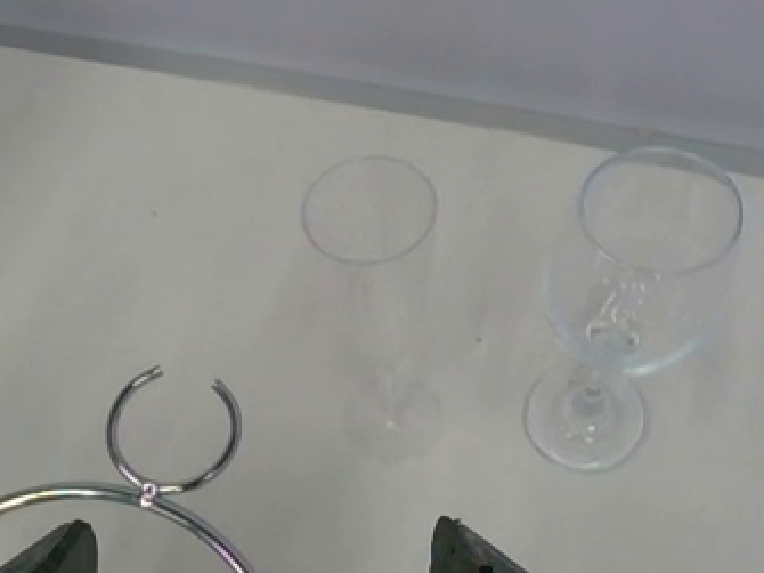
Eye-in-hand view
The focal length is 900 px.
After a 5 inches push forward along its pointing axis, is the end effector still shy of the tall flute at (x=370, y=300)?
1. Yes 2. No
1
Should the TCP slide left or right to align with the tall flute at (x=370, y=300)?
1. left 2. right
2
